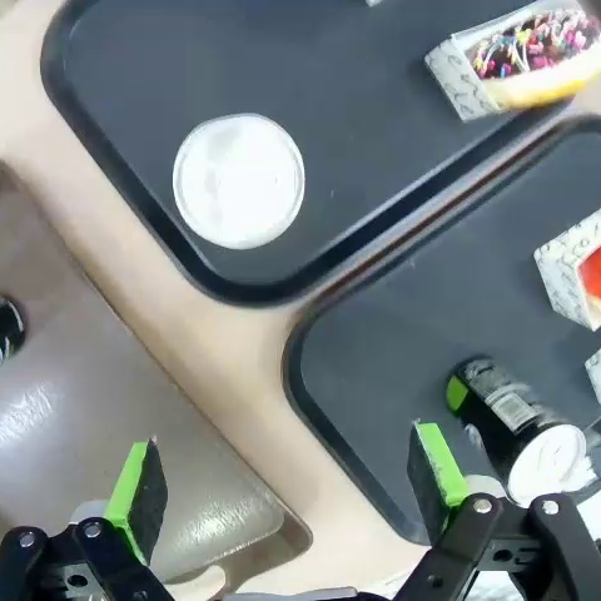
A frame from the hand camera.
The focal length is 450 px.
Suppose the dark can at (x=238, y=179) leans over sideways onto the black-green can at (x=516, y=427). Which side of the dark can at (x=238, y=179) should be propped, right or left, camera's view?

right

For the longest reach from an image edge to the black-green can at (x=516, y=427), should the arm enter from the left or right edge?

left

